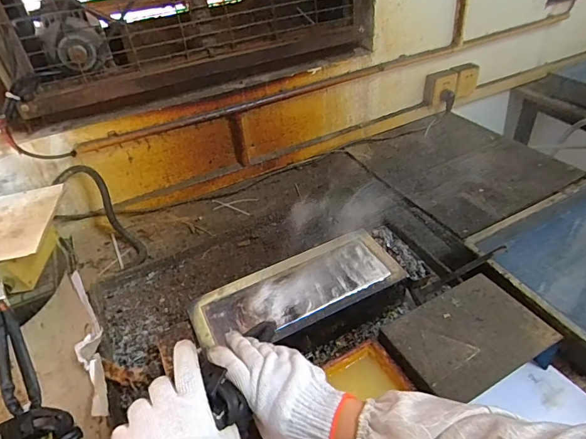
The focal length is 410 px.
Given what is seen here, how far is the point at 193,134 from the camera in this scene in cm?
98.0

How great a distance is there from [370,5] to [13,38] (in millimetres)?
773

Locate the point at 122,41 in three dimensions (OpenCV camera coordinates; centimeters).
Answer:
(-37.7, -39.4, 90.7)

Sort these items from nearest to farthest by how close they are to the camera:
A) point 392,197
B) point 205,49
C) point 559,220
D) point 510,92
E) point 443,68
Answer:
point 559,220
point 205,49
point 392,197
point 443,68
point 510,92

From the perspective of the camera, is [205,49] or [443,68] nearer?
[205,49]

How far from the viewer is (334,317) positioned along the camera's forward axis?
63.3cm

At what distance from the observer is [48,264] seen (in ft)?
2.635

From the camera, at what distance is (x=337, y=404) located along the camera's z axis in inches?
16.32

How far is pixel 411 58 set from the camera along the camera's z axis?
1143 millimetres

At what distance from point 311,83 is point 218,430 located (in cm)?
86.3

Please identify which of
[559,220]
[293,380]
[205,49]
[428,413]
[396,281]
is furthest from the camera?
[205,49]

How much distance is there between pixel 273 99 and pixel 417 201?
431 millimetres

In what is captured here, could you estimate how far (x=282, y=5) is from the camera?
98.8cm

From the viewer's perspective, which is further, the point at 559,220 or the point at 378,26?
the point at 378,26

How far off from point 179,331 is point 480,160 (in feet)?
2.649

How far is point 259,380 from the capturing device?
44.8 centimetres

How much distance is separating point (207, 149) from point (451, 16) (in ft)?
2.575

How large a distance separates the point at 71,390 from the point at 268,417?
0.394m

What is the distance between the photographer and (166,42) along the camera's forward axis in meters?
0.876

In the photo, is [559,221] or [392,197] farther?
[392,197]

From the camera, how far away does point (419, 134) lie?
3.940ft

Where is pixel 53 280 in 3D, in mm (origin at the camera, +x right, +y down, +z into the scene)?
(-447, 113, 782)

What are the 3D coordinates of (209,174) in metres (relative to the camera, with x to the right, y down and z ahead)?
(-0.212, -0.115, 1.045)
